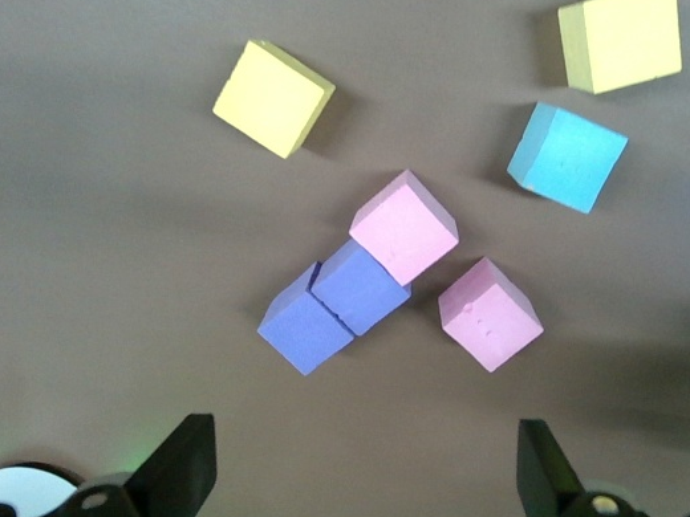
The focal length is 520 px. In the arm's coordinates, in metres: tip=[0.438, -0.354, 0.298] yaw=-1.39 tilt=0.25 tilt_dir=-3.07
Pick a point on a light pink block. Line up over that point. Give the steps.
Light pink block: at (402, 226)
Spot straight below the gripper: (394, 226)
Offset right in the image ≈ 0.006 m
Offset up in the image ≈ 0.001 m
Image right, in the arm's axes = (cos(yaw), sin(yaw)) = (cos(-1.39), sin(-1.39)) = (0.180, -0.984)
Image up, in the arm's axes = (-sin(yaw), cos(yaw)) = (0.984, 0.180)
Move = offset right · image right + offset up · image up = 0.006 · (0.180, -0.984) + 0.001 · (0.984, 0.180) = (0.002, -0.006) m
Goal = tip + move = (0.438, -0.354) + (0.002, -0.006) = (0.440, -0.360) m
Distance to move = √(0.002² + (-0.006)²) = 0.006 m
Already lined up (within 0.02 m)? 0.006 < 0.02, so yes
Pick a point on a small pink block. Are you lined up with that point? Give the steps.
Small pink block: at (488, 314)
Spot straight below the gripper: (394, 226)
Offset right in the image ≈ 0.076 m
Offset up in the image ≈ -0.078 m
Image right, in the arm's axes = (cos(yaw), sin(yaw)) = (cos(-1.39), sin(-1.39)) = (0.180, -0.984)
Image up, in the arm's axes = (-sin(yaw), cos(yaw)) = (0.984, 0.180)
Move = offset right · image right + offset up · image up = 0.076 · (0.180, -0.984) + (-0.078) · (0.984, 0.180) = (-0.063, -0.089) m
Goal = tip + move = (0.438, -0.354) + (-0.063, -0.089) = (0.375, -0.443) m
Distance to move = √((-0.063)² + (-0.089)²) = 0.109 m
Lined up (within 0.02 m)? 0.109 ≥ 0.02, so no
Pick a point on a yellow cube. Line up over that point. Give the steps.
Yellow cube: at (617, 36)
Spot straight below the gripper: (394, 226)
Offset right in the image ≈ 0.154 m
Offset up in the image ≈ 0.134 m
Image right, in the arm's axes = (cos(yaw), sin(yaw)) = (cos(-1.39), sin(-1.39)) = (0.180, -0.984)
Image up, in the arm's axes = (-sin(yaw), cos(yaw)) = (0.984, 0.180)
Move = offset right · image right + offset up · image up = 0.154 · (0.180, -0.984) + 0.134 · (0.984, 0.180) = (0.160, -0.127) m
Goal = tip + move = (0.438, -0.354) + (0.160, -0.127) = (0.598, -0.481) m
Distance to move = √(0.160² + (-0.127)²) = 0.204 m
Already lined up (within 0.02 m)? 0.204 ≥ 0.02, so no
